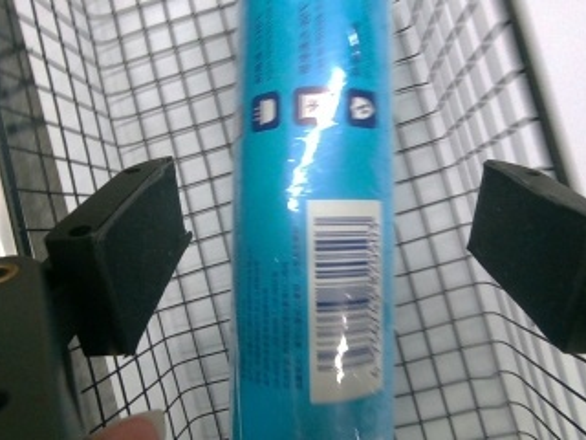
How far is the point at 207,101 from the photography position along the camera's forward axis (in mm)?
187

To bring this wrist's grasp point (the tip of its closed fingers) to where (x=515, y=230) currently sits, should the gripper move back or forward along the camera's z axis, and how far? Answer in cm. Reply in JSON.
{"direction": "back", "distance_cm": 1.9}

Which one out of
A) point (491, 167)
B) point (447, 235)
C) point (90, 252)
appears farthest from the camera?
point (447, 235)

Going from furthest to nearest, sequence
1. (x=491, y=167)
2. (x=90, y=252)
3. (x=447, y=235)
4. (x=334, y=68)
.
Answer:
(x=447, y=235) → (x=334, y=68) → (x=491, y=167) → (x=90, y=252)

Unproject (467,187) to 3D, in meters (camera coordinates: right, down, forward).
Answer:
(0.077, -0.014, 0.172)

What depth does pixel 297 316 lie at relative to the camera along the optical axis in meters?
0.12

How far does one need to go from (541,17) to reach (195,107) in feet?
0.52

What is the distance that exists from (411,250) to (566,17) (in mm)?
120

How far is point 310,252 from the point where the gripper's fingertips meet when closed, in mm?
19

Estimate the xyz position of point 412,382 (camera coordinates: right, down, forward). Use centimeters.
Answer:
(5.3, 7.2, 17.4)

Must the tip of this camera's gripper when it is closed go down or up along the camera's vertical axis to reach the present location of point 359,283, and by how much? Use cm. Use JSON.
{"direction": "down", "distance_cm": 2.4}

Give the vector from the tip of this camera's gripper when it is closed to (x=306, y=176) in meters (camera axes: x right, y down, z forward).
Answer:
(-0.004, -0.008, 0.013)

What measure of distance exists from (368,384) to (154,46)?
0.568ft

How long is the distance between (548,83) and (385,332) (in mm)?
130

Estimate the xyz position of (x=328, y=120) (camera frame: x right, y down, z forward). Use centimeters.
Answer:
(1.1, -3.0, 12.1)

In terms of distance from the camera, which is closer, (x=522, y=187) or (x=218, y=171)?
(x=522, y=187)

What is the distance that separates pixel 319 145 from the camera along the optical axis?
12.1cm

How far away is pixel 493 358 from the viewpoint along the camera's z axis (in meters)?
0.17

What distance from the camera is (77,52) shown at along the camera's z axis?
0.619ft

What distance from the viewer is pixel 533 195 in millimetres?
82

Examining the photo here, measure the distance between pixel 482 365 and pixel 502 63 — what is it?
0.13 m

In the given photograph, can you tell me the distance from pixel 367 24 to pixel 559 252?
8.8cm

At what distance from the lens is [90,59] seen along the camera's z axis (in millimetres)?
190

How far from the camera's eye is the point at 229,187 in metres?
0.18

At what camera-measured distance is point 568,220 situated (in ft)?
0.24

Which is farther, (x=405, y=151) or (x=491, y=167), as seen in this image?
(x=405, y=151)

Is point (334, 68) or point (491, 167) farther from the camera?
point (334, 68)
